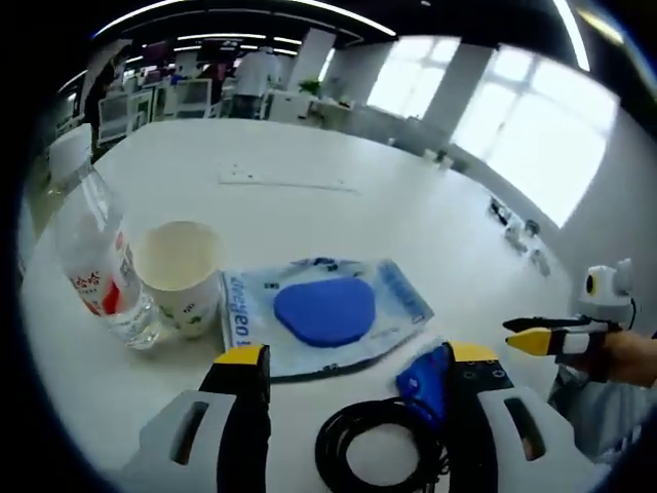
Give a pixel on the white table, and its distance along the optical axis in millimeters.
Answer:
(308, 154), 550 millimeters

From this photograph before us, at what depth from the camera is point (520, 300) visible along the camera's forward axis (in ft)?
1.272

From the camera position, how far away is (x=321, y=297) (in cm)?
21.9

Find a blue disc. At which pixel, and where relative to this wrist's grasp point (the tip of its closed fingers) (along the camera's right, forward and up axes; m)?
(323, 313), offset (-0.022, 0.081, -0.007)

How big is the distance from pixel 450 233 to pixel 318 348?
0.422 m

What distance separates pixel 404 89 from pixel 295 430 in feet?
13.494

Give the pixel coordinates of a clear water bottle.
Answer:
(103, 267)

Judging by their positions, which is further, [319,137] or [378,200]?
[319,137]

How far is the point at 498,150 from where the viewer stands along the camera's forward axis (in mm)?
1851

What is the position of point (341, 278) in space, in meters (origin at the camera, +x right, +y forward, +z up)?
(-0.009, 0.248, -0.028)

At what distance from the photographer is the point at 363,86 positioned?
3630 millimetres

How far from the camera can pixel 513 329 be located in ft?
0.715

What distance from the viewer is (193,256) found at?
0.470 feet

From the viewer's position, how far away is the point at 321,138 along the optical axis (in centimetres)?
73.6

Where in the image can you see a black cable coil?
(380, 452)

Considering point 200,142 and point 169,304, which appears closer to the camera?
point 169,304

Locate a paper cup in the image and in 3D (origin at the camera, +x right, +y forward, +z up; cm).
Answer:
(183, 272), at (-14.1, 14.4, -1.6)

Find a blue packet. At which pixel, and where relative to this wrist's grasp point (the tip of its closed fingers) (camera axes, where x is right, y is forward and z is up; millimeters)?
(423,382), offset (75, 53, -75)

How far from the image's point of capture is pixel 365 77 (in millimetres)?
3525

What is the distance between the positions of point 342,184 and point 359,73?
5.046 m

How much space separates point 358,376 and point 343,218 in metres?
0.253

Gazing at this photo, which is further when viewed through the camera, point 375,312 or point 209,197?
point 209,197

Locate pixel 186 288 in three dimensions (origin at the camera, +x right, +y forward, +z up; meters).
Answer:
(-0.098, 0.102, -0.020)
